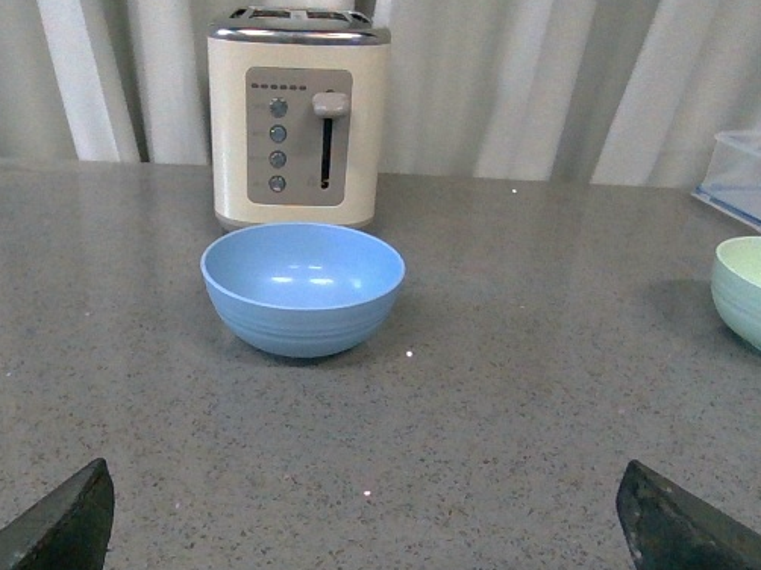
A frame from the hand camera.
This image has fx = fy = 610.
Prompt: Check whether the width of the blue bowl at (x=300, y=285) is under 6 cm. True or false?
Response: false

